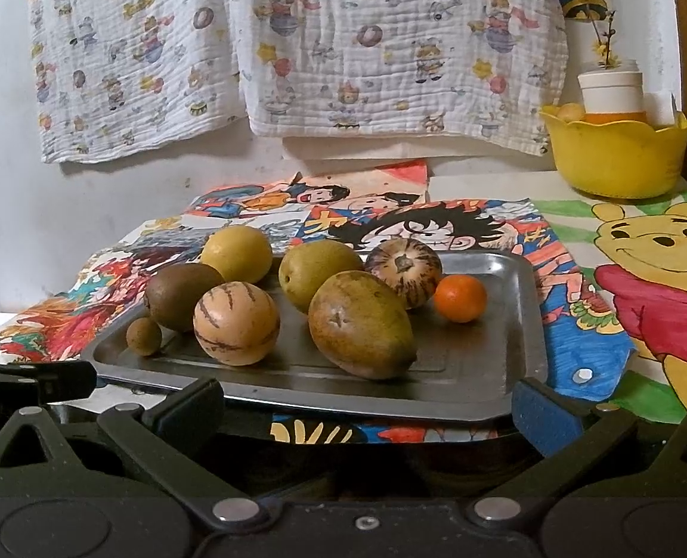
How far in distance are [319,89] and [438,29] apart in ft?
0.626

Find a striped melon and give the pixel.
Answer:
(235, 322)

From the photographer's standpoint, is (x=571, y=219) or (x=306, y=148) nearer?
(x=571, y=219)

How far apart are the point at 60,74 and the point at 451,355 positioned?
0.889m

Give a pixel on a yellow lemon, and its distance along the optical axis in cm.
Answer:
(235, 254), 36.3 cm

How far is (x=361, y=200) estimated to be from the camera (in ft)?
1.935

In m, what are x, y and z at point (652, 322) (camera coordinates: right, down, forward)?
(0.197, 0.029, 0.235)

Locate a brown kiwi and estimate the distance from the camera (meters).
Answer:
(182,295), 0.304 meters

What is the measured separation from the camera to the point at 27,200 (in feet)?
2.845

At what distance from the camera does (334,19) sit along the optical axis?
1.836 feet

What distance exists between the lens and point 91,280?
446 mm

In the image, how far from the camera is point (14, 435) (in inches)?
2.62

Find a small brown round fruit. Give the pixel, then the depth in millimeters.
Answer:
(143, 335), 289 millimeters

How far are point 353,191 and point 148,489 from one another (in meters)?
0.600

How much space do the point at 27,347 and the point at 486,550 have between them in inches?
15.63

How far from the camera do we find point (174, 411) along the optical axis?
10.0 cm

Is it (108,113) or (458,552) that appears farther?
(108,113)

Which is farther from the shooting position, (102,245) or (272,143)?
(102,245)

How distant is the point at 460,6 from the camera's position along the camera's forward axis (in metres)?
0.510

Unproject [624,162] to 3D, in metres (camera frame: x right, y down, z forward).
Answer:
(0.305, -0.127, 0.405)

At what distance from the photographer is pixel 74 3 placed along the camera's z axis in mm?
617

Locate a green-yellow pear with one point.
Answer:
(319, 275)

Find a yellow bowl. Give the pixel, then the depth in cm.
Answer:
[617, 155], 40.6 cm
